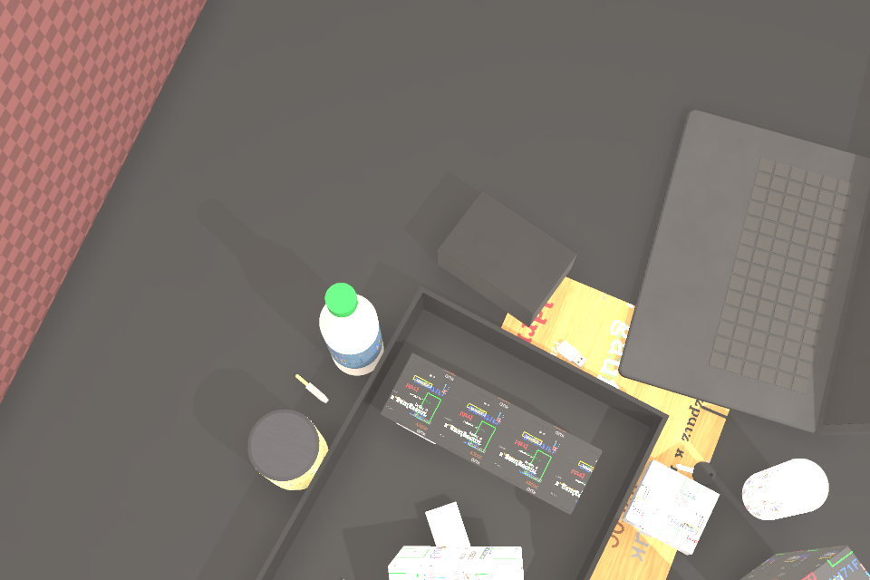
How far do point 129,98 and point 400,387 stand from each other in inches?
18.45

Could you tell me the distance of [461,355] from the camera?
1267 mm

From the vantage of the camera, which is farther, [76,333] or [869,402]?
[76,333]

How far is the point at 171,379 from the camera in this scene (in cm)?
126.5

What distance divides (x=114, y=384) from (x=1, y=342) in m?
0.132

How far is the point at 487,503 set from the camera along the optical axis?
1.223 metres

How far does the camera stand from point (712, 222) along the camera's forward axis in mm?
1299

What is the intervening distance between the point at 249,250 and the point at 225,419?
0.200 metres

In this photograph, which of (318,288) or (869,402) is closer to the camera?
(869,402)

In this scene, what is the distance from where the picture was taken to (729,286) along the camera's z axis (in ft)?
4.191

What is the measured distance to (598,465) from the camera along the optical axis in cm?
123.4

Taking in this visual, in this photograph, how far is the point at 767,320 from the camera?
1.267 meters

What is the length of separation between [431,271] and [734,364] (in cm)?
36.1

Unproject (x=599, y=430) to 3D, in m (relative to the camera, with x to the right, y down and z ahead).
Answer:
(0.184, 0.158, 1.244)

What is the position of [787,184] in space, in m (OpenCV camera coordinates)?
(0.417, -0.125, 1.311)

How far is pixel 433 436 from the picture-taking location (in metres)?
1.149
